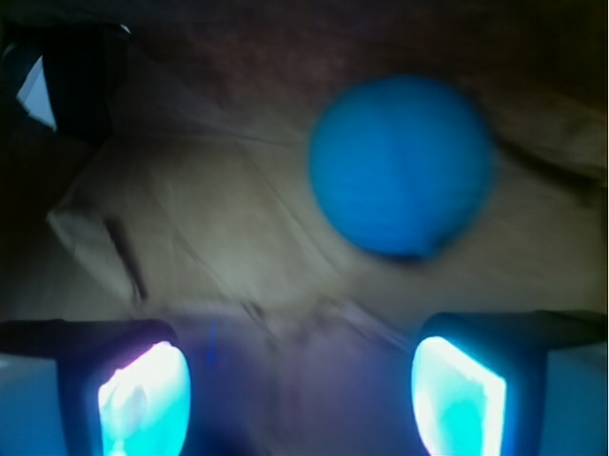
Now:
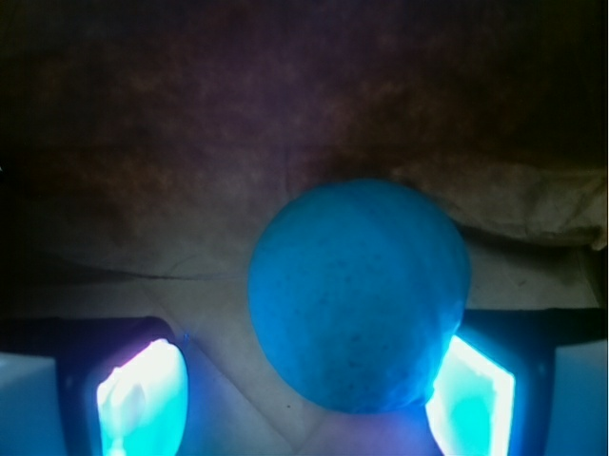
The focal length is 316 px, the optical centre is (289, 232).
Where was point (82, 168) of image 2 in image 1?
[197, 38]
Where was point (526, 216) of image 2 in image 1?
[562, 144]
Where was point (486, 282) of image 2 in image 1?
[511, 191]
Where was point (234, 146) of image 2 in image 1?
[326, 34]
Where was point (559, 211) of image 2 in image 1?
[589, 148]
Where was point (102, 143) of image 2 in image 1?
[216, 19]
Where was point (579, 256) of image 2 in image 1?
[599, 191]
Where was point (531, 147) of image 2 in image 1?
[584, 87]
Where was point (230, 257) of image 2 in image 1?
[306, 131]
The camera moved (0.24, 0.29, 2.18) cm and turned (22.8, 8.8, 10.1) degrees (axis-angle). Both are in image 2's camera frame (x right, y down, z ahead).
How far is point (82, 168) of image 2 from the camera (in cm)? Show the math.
In image 1: (197, 38)
Lens distortion: too large to triangulate
Depth by eye ≈ 6.8 cm
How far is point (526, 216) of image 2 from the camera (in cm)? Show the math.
In image 1: (562, 144)
Lens distortion: too large to triangulate
Depth by eye ≈ 6.5 cm
